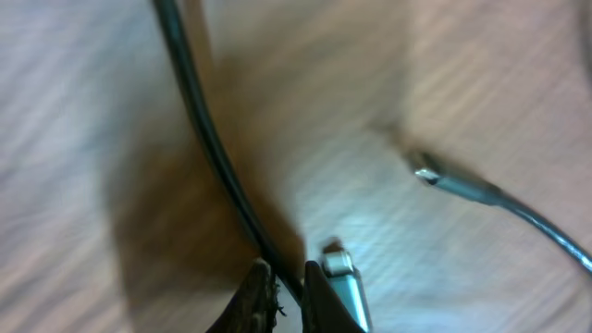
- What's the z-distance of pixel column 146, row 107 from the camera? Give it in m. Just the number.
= 0.078
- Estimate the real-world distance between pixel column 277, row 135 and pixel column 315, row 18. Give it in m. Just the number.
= 0.033
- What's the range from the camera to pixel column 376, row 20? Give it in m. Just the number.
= 0.084
